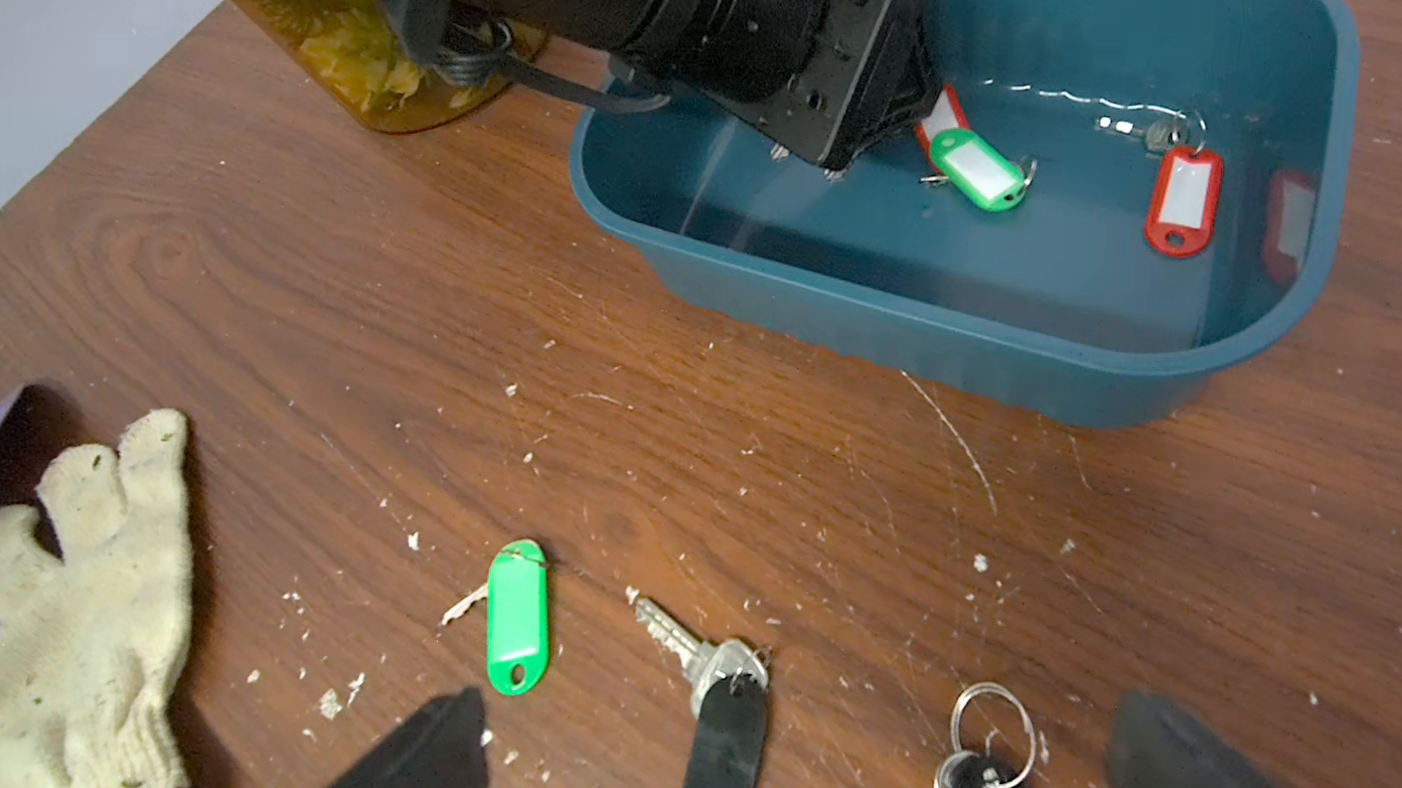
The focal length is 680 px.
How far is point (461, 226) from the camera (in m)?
0.368
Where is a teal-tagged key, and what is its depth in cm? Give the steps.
Location: (964, 157)
Opposite edges: (935, 135), (1017, 202)
Apparent span = sqrt((1017 - 935)**2 + (202 - 135)**2) = 106 px
Actual span ~ 4.4 cm
Distance from the camera = focal length * actual span / apparent span = 680 * 4.4 / 106 = 28.2 cm
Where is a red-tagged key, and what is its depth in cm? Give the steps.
Location: (1179, 228)
Opposite edges: (1172, 255), (1198, 151)
Apparent span = sqrt((1198 - 1172)**2 + (255 - 151)**2) = 107 px
Actual span ~ 4.2 cm
Distance from the camera = focal length * actual span / apparent span = 680 * 4.2 / 107 = 26.7 cm
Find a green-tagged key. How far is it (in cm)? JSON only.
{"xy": [514, 602], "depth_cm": 25.2}
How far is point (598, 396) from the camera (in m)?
0.294
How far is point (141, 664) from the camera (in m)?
0.277
